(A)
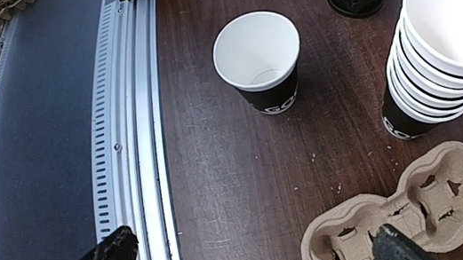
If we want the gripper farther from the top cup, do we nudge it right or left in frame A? left
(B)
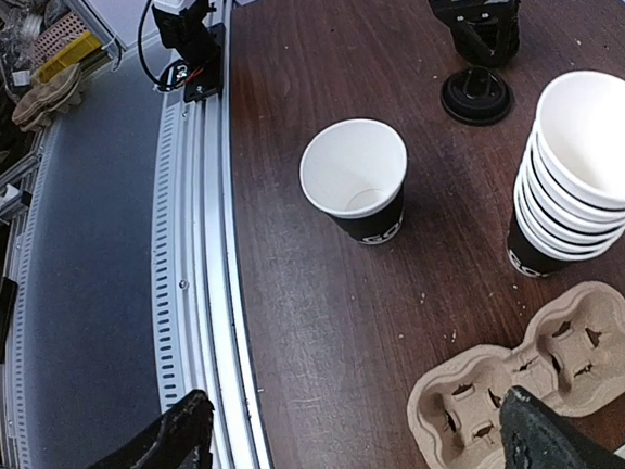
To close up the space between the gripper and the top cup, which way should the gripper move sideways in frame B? right
